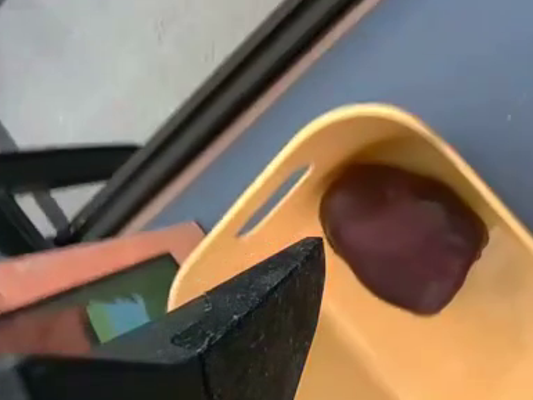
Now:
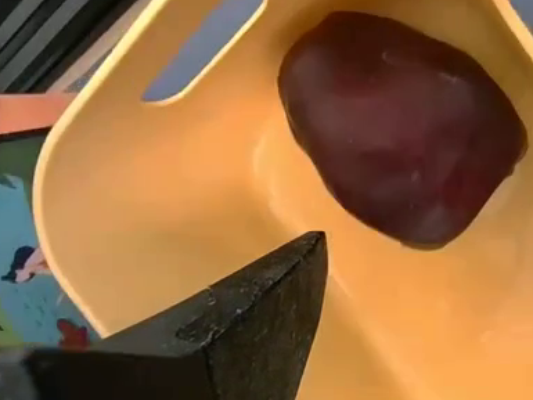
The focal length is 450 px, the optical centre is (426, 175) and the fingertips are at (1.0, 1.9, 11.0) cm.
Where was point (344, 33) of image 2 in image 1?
[360, 181]
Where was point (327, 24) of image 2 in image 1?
[347, 174]
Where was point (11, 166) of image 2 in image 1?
[138, 288]
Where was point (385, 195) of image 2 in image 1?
[398, 282]
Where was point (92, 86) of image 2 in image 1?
[213, 233]
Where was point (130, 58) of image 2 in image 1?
[232, 215]
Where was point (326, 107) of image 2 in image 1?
[353, 229]
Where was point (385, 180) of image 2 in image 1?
[397, 272]
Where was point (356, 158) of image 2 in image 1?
[376, 259]
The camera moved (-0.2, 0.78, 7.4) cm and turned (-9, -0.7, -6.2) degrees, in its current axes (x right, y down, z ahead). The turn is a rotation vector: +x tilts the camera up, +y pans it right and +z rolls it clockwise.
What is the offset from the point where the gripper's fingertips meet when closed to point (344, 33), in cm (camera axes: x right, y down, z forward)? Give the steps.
In image 1: (360, 181)
Lens distortion: small
Corrected for the turn = (360, 181) rotated by (9, 0.7, 6.2) degrees = (368, 103)
Disparity in y = 103 - 33 = 70 px
Pixels from centre = 103 - 175 = -72 px
Depth = (focal length * move down - pixels from centre * move ahead) / disparity = (450 * 0.78 - (-72) * 7.4) / 70 = (351 - (-532.8)) / 70 = 883.8 / 70 = 12.6 cm
Right of the camera = (x - centre x) * depth / focal length = (344 - 426) * 12.6 / 450 = -2.3 cm
Down from the camera = (y - centre y) * depth / focal length = (33 - 175) * 12.6 / 450 = -4.0 cm
From the fingertips = (right, down, depth) - fingertips = (-2.3, -4.0, 12.6) - (1.0, 1.9, 11.0) = (-3.3, -5.9, 1.6) cm
Is that point where the fingertips would close? no
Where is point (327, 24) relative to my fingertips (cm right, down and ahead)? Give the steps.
In image 1: (347, 174)
Lens distortion: small
Corrected for the turn = (347, 174) rotated by (9, 0.7, 6.2) degrees = (356, 95)
Disparity in y = 95 - 24 = 71 px
Pixels from centre = 95 - 175 = -80 px
Depth = (focal length * move down - pixels from centre * move ahead) / disparity = (450 * 0.78 - (-80) * 7.4) / 71 = (351 - (-592)) / 71 = 943 / 71 = 13.3 cm
Right of the camera = (x - centre x) * depth / focal length = (327 - 426) * 13.3 / 450 = -2.9 cm
Down from the camera = (y - centre y) * depth / focal length = (24 - 175) * 13.3 / 450 = -4.5 cm
From the fingertips = (right, down, depth) - fingertips = (-2.9, -4.5, 13.3) - (1.0, 1.9, 11.0) = (-3.9, -6.4, 2.3) cm
Is that point where the fingertips would close? no
